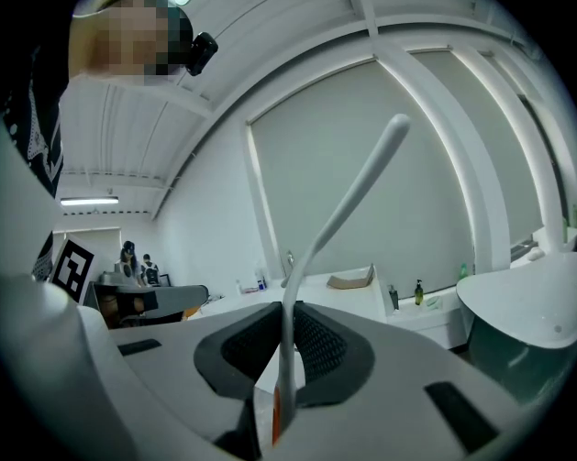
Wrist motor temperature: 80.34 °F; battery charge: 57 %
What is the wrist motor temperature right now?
80.34 °F
Roughly how much farther back than point (x=371, y=119) is point (x=308, y=119)? No need to be exact. Answer in a sentence.
Depth difference is 24 centimetres.
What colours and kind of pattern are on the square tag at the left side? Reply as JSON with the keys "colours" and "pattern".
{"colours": ["black", "white"], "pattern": "blocky, like a printed code marker"}
Let me know the depth of the point near (x=349, y=201). No need to be exact. Tell me briefly.
Around 9 centimetres.
Point (x=175, y=257) vs point (x=190, y=142): is the first one nearer the camera?
No
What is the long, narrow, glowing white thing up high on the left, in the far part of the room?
It's a light fixture near the ceiling.
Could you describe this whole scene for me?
A wide fisheye view shows a bright white room with tall curved frames and grey panels on the wall, and a counter with a few bottles on it. In front, a gripper with black textured pads has a slender white rod rising from between them. A person in dark patterned clothing is close by on the left, and other figures are visible in the background.
